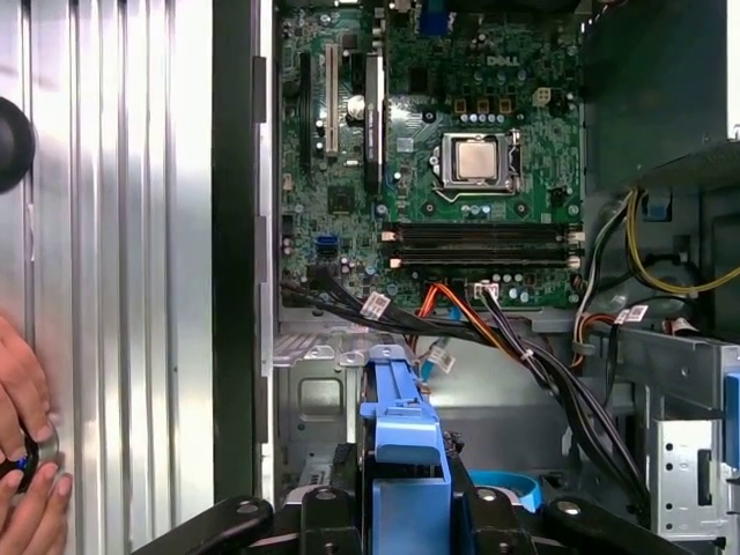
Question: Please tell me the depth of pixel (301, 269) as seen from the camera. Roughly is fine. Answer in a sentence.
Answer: The camera is separated from pixel (301, 269) by 36 centimeters.

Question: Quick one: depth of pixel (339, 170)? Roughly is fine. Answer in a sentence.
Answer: Pixel (339, 170) lies at roughly 37 centimeters from the camera.

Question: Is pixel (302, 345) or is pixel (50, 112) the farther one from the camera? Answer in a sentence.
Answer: Of the pair pixel (302, 345) and pixel (50, 112), the one farther out is pixel (50, 112).

